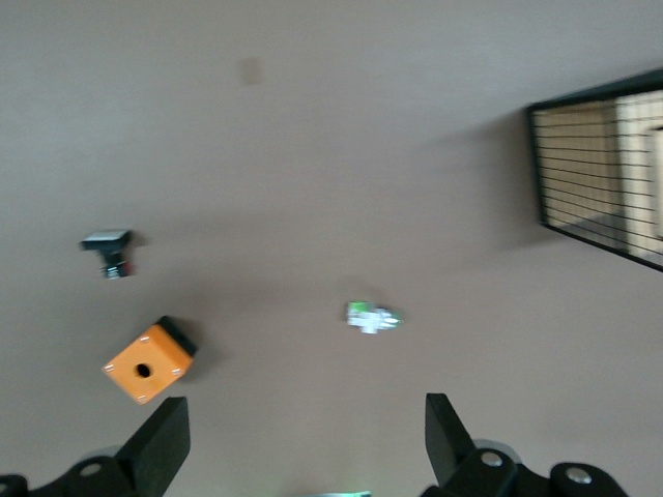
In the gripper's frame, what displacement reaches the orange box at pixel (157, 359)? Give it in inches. left 8 in; down 4 in; forward 13 in
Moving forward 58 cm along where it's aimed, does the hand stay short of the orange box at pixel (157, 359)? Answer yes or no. no
